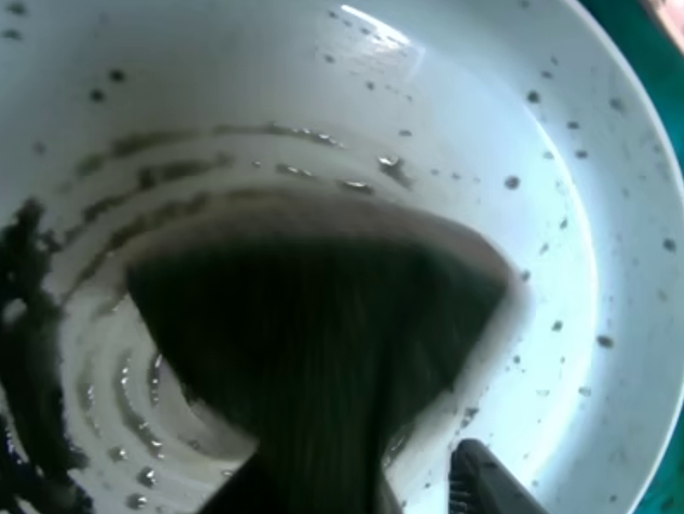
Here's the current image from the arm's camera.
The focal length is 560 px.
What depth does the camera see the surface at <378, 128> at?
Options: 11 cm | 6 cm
11 cm

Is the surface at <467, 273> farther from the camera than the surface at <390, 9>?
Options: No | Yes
Yes

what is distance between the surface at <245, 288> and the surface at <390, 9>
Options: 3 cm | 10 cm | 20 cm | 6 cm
6 cm

